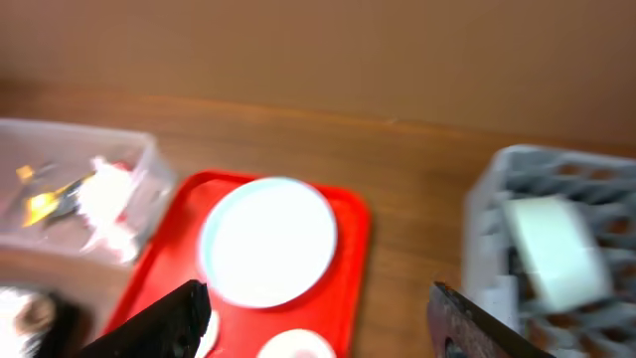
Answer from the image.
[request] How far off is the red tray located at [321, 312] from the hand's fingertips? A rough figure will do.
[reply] 33 cm
